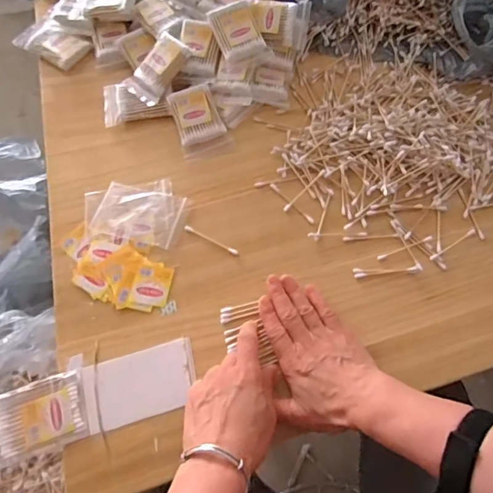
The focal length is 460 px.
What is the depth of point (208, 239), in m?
0.508
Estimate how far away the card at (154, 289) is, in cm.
48.5
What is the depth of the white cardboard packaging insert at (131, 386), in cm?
44.1
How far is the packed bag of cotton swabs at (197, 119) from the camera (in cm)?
57.0
